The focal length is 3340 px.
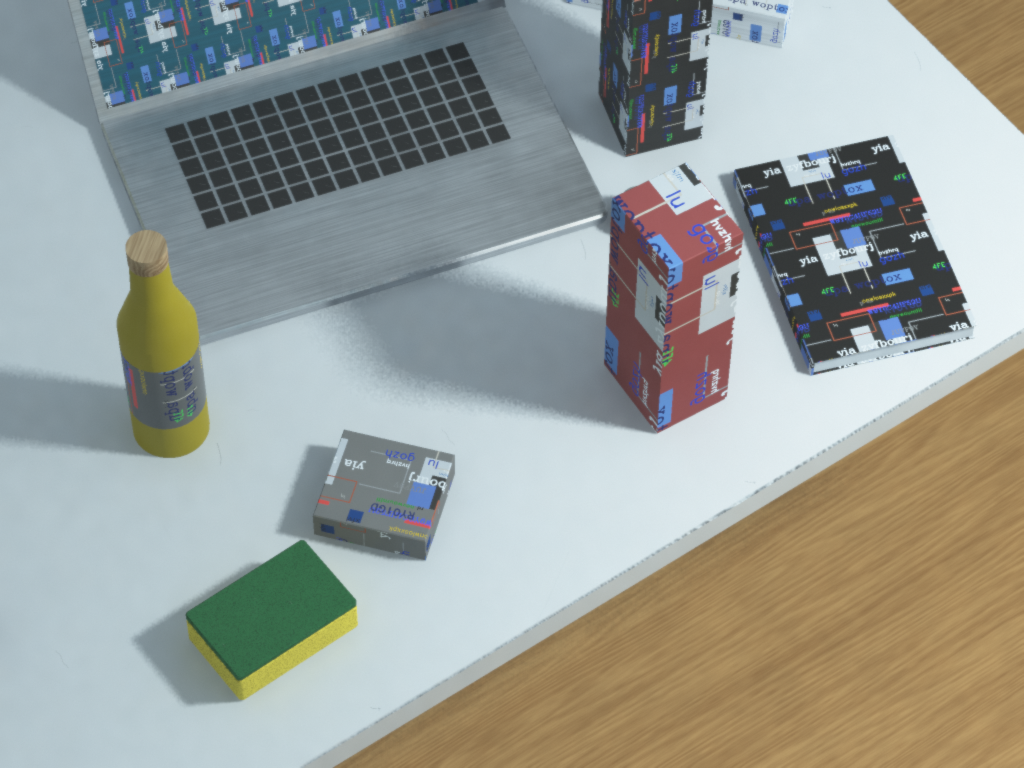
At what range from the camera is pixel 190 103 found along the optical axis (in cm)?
277.5

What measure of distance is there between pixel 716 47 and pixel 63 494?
68.7cm

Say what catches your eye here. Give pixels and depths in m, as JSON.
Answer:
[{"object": "bottle", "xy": [161, 354], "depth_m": 2.474}]

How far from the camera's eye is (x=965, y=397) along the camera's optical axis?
11.023 feet

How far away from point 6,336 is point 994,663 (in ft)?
3.464

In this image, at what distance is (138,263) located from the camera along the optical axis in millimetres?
2408

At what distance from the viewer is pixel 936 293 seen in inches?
104.69

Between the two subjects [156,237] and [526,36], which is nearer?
[156,237]

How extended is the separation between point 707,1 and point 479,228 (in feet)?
0.858

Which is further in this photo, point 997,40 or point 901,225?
point 997,40

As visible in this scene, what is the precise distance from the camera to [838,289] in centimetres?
266.1

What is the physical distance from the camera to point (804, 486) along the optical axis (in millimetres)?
3298

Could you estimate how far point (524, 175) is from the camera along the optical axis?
8.966ft

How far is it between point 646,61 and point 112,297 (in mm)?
466

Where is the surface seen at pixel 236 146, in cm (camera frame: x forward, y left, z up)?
(274.7, 22.6, 19.5)

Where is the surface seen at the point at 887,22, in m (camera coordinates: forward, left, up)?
(2.845, -0.319, 0.308)

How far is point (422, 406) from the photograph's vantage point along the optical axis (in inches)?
102.98
